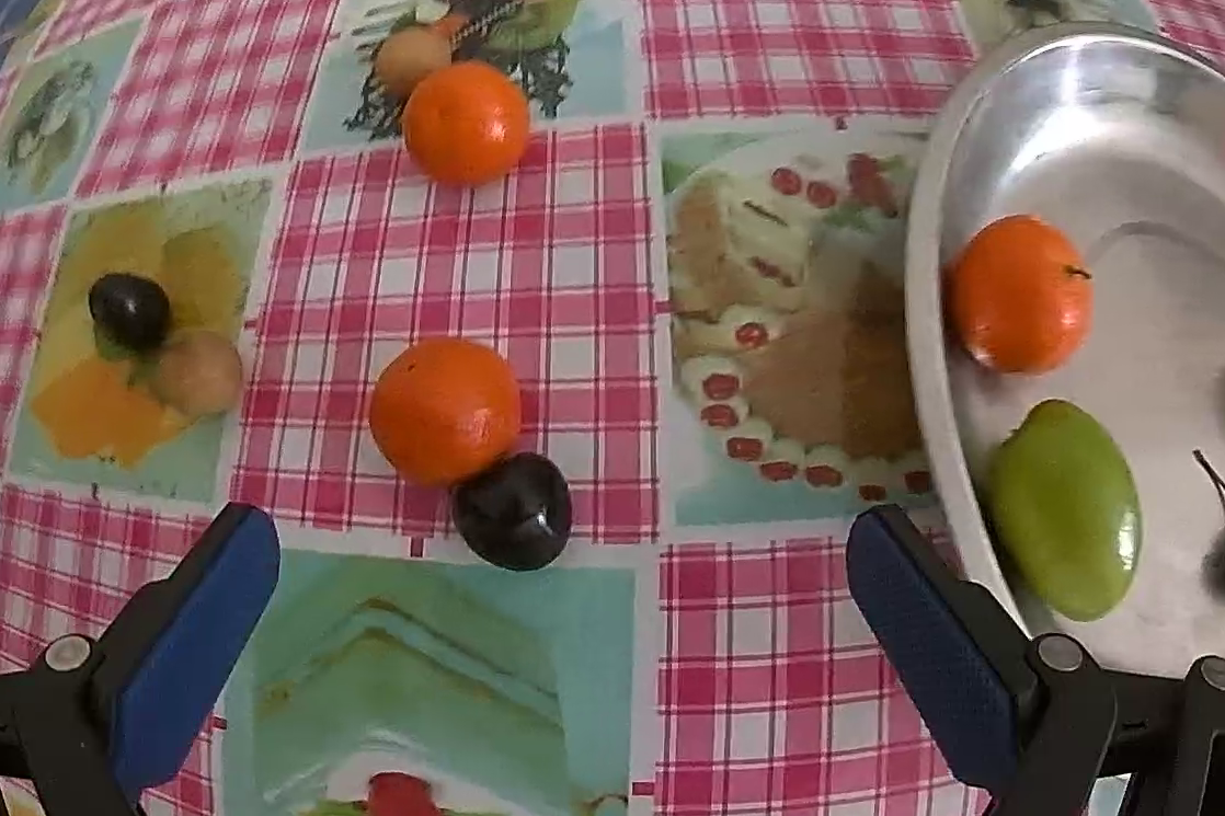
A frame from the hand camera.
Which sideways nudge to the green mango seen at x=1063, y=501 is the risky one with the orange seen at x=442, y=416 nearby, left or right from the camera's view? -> left
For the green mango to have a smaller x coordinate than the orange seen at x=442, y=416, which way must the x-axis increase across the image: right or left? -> left
